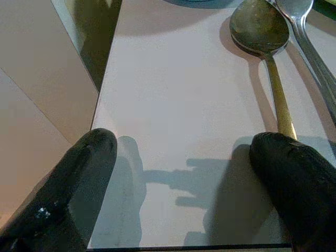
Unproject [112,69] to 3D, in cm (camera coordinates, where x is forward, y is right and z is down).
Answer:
(13.7, -3.6, -3.5)

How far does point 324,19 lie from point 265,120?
0.090m

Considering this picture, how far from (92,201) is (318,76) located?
0.425 feet

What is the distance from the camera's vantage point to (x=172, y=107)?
120 mm

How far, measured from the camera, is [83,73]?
21.8 centimetres

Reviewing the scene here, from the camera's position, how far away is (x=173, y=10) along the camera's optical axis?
0.533 feet

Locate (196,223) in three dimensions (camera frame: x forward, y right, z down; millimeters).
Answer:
(88, 12, 42)

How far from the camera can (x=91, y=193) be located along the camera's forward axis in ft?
0.235

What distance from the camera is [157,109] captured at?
0.120m

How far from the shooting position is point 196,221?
0.289ft

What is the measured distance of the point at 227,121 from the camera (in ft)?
0.370

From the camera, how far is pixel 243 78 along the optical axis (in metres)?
0.126

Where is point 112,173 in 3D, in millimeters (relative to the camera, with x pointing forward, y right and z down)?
(102, -27, 25)

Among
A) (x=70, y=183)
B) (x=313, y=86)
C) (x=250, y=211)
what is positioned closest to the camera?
(x=70, y=183)

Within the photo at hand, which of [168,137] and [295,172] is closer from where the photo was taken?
[295,172]

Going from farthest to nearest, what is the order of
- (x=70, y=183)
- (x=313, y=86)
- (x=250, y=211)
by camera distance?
(x=313, y=86) > (x=250, y=211) > (x=70, y=183)

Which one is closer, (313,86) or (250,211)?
(250,211)

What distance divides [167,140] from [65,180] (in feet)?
0.183

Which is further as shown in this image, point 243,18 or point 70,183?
point 243,18

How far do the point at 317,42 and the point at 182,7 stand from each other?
3.80 inches

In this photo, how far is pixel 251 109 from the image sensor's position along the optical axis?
0.378ft

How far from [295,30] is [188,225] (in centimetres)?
13.1

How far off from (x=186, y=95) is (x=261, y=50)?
0.174 feet
